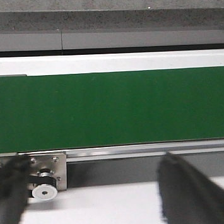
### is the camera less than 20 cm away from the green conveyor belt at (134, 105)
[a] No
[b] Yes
[a] No

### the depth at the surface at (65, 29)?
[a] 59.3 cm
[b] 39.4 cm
[a] 59.3 cm

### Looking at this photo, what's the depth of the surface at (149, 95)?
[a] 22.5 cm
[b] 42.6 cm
[b] 42.6 cm

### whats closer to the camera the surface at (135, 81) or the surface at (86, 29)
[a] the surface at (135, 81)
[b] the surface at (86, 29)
[a] the surface at (135, 81)

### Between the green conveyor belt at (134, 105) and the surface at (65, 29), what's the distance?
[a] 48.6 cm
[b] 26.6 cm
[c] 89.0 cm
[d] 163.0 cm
[b] 26.6 cm

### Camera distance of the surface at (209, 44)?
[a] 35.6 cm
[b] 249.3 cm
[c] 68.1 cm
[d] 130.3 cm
[c] 68.1 cm

